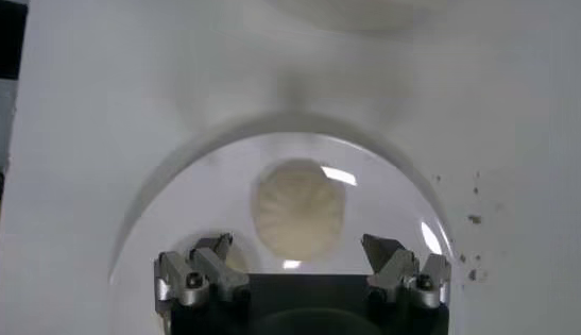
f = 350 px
the spot at x=30, y=76 depth from viewpoint = 11.8 inches.
camera-to-spot at x=519, y=38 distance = 15.1 inches.
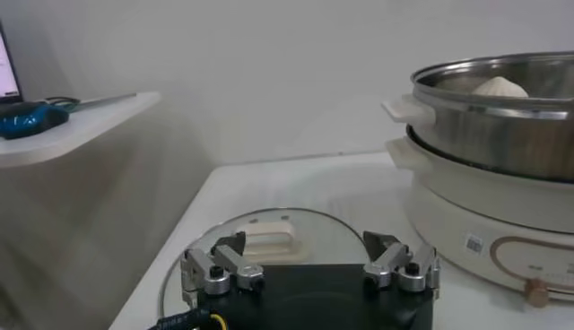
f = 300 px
the spot at x=80, y=75 depth from viewpoint = 26.2 inches.
camera-to-spot at x=256, y=197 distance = 23.2 inches.
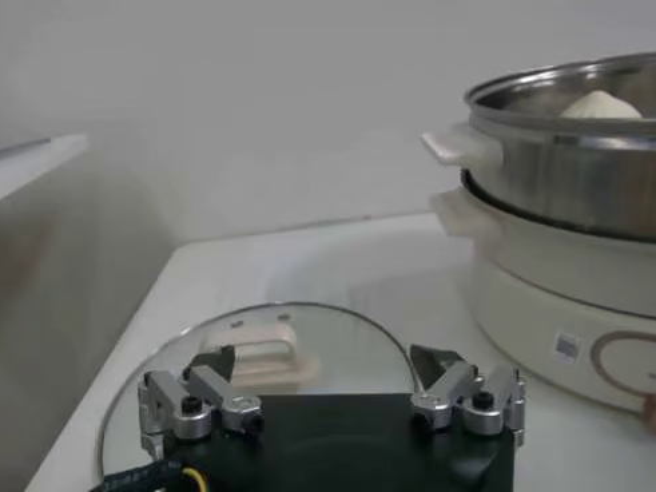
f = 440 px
the spot at x=100, y=42 depth from viewpoint = 23.1 inches.
camera-to-spot at x=625, y=64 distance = 17.9 inches.
